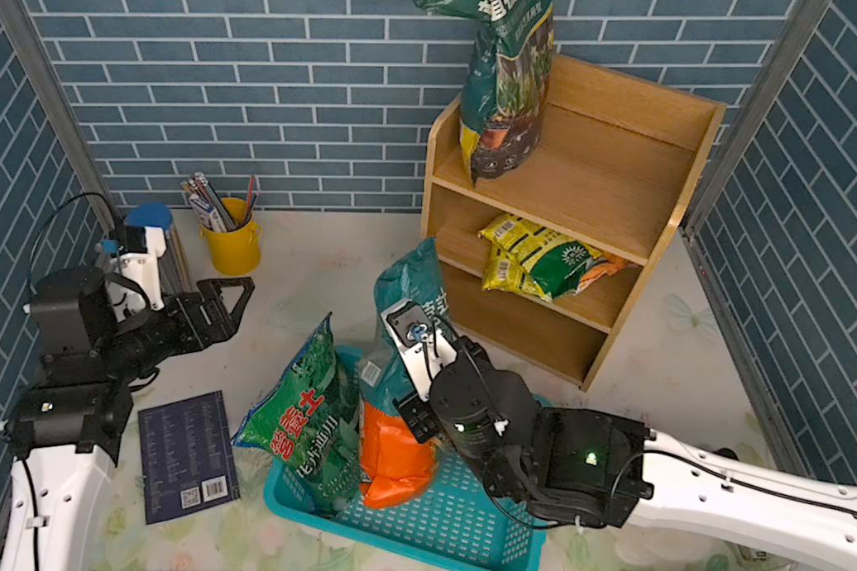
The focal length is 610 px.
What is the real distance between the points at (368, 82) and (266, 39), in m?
0.176
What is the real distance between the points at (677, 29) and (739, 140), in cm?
26.3
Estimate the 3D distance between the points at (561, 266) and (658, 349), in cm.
30.0
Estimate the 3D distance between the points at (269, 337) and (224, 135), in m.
0.379
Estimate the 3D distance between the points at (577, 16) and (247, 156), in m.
0.618
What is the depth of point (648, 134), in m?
0.902
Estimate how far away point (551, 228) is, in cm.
79.1
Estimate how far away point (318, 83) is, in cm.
102.9
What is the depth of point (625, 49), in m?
0.985
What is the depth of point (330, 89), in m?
1.030
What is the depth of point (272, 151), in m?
1.144
